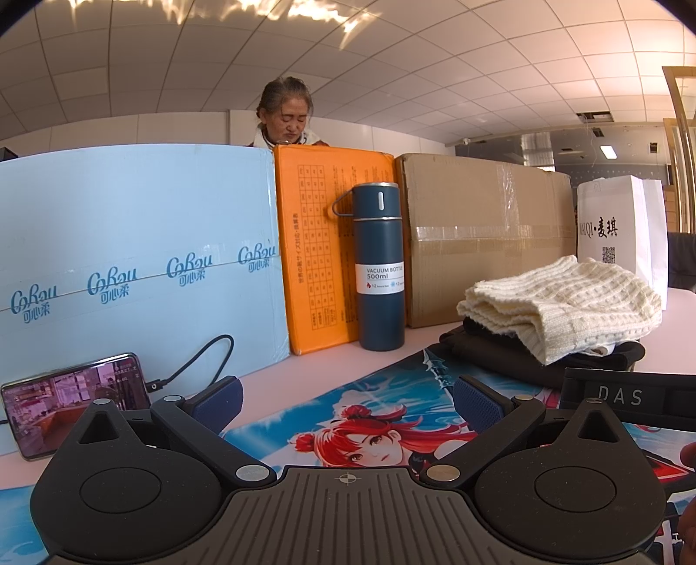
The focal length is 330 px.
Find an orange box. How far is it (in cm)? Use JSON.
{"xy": [317, 257], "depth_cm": 43.9}
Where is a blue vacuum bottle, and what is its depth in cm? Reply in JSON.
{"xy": [375, 214], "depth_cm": 40.4}
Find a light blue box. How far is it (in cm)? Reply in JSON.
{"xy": [143, 250], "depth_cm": 27.3}
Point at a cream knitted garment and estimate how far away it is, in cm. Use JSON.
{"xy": [566, 307], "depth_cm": 25.5}
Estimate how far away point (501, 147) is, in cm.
497.7
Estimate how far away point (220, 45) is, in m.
1.993
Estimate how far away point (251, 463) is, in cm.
6.5
